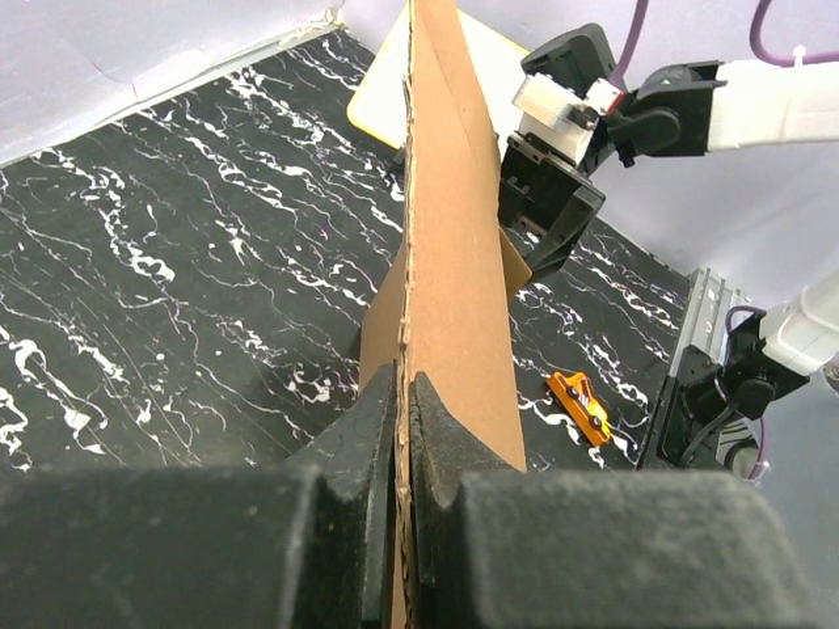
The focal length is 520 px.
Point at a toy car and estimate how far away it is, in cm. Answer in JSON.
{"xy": [574, 393], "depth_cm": 56.7}
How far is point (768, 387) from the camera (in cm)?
53.2
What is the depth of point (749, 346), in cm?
55.0
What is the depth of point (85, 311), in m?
0.45
